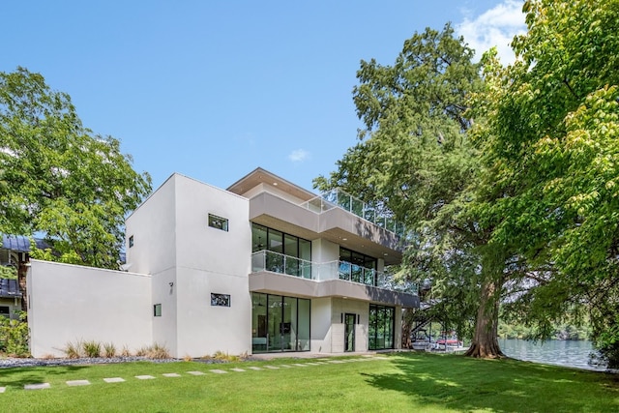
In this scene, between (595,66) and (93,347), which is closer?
(595,66)

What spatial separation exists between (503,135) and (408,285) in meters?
13.1

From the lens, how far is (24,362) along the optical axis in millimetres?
10031

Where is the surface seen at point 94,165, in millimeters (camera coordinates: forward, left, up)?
(18797, 11530, 2176)

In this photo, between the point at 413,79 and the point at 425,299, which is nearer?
the point at 413,79

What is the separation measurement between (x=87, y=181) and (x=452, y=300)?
21197 mm

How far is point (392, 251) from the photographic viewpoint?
64.6ft

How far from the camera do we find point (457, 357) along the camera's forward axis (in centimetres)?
1565

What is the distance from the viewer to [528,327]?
15.5m

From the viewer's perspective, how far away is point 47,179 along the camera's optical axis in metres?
17.6

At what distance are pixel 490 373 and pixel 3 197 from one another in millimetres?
20096

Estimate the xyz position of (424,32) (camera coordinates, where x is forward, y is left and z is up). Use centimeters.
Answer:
(2002, -654, 993)

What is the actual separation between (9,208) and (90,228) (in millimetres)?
3293

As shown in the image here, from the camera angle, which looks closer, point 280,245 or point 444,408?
point 444,408

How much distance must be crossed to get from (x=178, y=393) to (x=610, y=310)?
1354 cm

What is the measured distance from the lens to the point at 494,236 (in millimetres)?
8227

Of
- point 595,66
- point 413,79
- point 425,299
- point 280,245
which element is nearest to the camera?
point 595,66

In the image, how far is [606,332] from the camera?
24.2ft

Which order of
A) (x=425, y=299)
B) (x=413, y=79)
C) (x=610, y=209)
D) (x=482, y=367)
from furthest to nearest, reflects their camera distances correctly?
(x=425, y=299) → (x=413, y=79) → (x=482, y=367) → (x=610, y=209)

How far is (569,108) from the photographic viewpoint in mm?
7000

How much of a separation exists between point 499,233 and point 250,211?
9.73 meters

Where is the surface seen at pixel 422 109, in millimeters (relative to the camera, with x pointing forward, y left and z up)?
(18219, -5851, 5022)

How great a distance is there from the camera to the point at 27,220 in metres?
16.8
